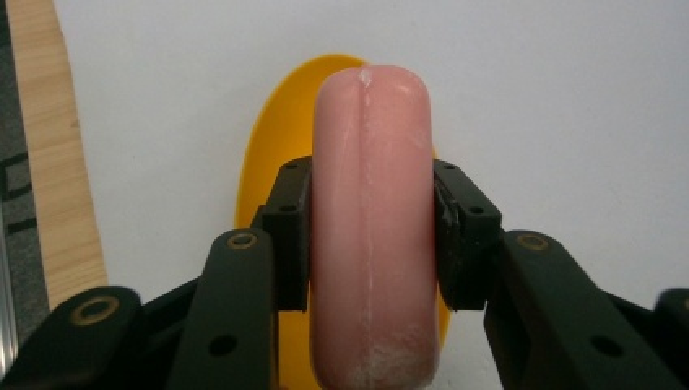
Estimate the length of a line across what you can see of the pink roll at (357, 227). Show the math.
Actual size ≈ 2.6 cm
Opposite edges: (312, 227), (433, 227)
Apparent size = 433 - 312 = 121 px
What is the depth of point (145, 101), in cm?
19.1
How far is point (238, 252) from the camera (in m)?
0.069
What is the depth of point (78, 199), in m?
0.192
